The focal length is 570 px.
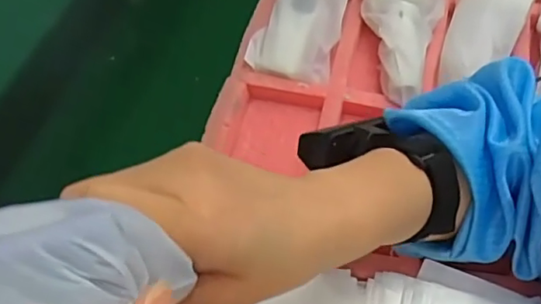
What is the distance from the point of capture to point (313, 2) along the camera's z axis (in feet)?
1.757

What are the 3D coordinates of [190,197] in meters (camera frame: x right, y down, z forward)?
(-0.031, 0.018, 0.228)

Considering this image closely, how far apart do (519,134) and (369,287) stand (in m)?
0.144

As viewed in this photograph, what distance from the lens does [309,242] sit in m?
0.267

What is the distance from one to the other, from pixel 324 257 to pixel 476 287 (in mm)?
162

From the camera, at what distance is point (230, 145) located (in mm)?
480

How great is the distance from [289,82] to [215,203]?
286mm

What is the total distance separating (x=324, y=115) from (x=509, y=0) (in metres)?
0.198

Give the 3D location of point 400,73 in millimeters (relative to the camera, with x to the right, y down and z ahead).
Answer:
(111, -66, 478)

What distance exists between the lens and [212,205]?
0.231 meters

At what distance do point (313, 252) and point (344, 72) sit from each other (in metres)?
0.269

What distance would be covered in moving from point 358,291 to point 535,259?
12.1 cm

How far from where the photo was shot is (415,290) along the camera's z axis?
1.250 feet

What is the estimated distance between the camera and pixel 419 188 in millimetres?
327

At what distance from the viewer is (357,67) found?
0.536m

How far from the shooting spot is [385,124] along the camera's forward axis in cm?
39.4

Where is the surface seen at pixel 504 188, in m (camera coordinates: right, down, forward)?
(0.146, 0.023, 0.342)

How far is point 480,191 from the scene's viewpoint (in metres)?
0.337
